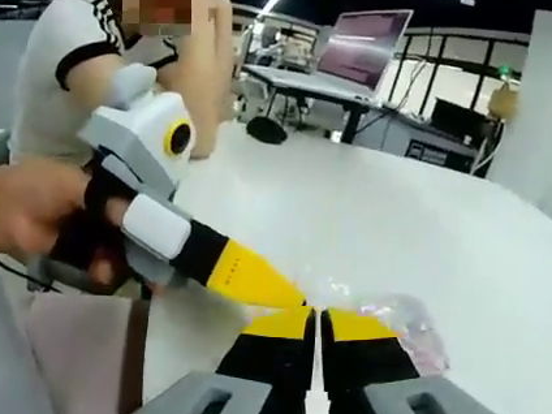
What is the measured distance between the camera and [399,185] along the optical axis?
494mm

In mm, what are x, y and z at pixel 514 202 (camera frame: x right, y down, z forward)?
(815, 5, 685)

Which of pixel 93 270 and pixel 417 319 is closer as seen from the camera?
pixel 93 270

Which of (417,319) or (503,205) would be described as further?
(503,205)

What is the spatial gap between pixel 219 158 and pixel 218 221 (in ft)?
0.548

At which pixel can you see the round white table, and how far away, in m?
[490,249], 0.337 m

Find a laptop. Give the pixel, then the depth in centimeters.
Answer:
(363, 47), 59.7 centimeters

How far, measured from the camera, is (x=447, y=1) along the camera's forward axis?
0.381m

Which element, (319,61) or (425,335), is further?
(319,61)

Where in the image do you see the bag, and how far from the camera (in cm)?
(405, 330), 18.4 cm

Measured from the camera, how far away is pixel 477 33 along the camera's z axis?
261.5 cm

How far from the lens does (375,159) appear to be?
63.1 centimetres

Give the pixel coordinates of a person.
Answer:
[104, 54]

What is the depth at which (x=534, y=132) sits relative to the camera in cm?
164.8

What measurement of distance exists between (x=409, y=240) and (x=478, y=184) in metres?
0.694

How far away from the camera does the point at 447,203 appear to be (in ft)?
1.564

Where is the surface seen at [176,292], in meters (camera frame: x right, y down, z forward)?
(-0.070, 0.060, 0.176)

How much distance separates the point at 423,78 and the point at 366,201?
463.2cm

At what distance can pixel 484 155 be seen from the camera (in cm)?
211.7

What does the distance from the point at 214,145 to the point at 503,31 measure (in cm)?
426.7

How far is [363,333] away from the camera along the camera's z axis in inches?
3.33
